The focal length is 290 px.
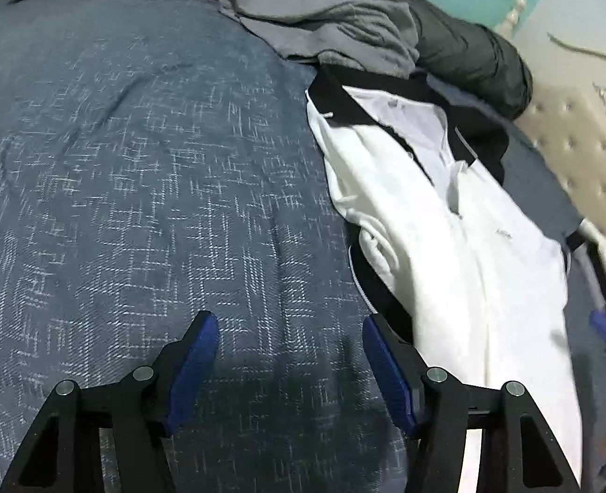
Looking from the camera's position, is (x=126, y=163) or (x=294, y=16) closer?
(x=126, y=163)

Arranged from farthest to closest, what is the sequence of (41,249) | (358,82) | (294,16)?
(294,16), (358,82), (41,249)

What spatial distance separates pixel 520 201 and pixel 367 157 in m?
0.42

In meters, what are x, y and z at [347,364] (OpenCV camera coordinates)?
(0.022, 0.058, 0.133)

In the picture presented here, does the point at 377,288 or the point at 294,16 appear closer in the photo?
the point at 377,288

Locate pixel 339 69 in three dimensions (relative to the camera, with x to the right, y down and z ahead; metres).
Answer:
(0.044, -0.197, 0.276)

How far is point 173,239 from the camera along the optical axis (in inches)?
5.12

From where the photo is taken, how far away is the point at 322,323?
14.0cm

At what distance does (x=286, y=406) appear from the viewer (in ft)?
0.37

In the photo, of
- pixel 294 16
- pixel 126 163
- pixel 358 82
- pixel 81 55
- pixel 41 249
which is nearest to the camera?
pixel 41 249

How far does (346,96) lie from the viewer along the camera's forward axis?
251 mm

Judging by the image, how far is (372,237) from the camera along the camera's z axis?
16.1 cm

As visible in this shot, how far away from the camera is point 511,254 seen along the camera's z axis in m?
0.27

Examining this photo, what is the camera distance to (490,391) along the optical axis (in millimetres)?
67

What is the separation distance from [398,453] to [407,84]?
38.6 cm

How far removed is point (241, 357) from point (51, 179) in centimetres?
14.1

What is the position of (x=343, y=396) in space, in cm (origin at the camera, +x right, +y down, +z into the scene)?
(2.0, 7.2, 12.4)

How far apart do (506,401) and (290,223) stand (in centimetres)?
13.9

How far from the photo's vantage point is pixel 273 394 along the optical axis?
113 mm

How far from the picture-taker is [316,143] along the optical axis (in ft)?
0.74

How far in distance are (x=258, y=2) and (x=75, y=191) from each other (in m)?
0.42

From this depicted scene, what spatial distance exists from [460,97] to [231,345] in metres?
0.88

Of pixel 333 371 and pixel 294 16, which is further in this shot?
pixel 294 16
